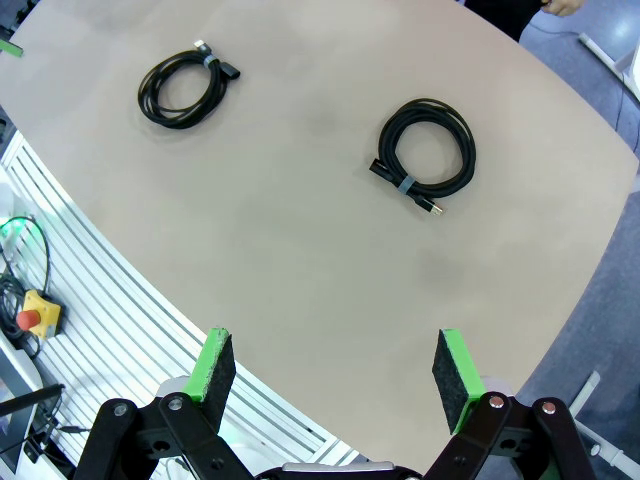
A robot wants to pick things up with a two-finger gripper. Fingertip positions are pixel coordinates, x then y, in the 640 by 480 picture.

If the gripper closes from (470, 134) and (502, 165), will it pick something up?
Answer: No

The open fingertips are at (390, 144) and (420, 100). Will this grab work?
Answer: No

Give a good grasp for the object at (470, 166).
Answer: [[379, 120], [409, 140]]

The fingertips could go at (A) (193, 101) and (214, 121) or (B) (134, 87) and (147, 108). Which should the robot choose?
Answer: A

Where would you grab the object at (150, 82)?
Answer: [[176, 50], [184, 79]]

